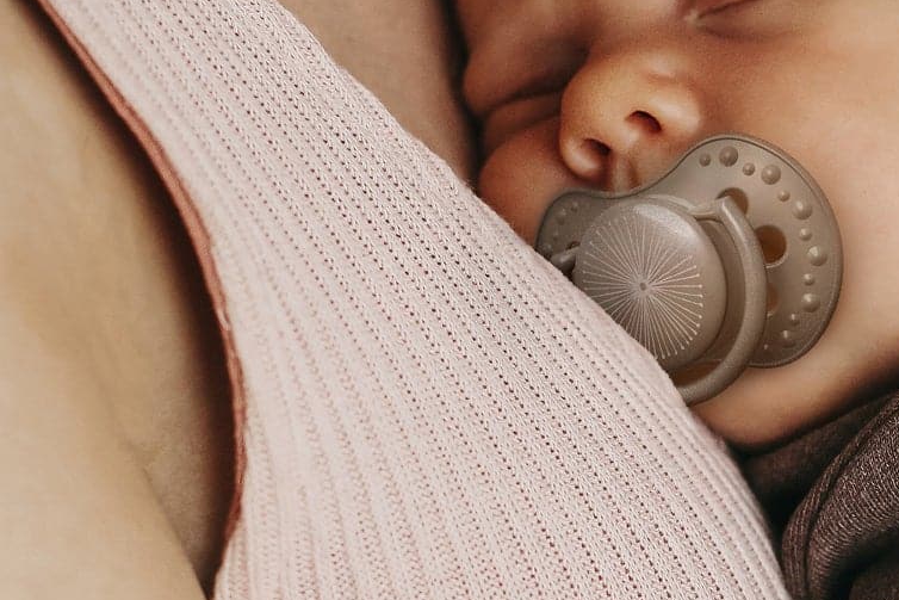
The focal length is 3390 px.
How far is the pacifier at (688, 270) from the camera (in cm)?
46.0
